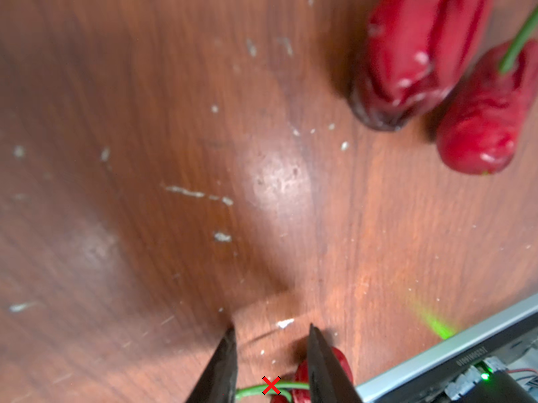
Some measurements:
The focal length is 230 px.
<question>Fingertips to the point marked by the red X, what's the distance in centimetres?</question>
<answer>4.6 cm.</answer>
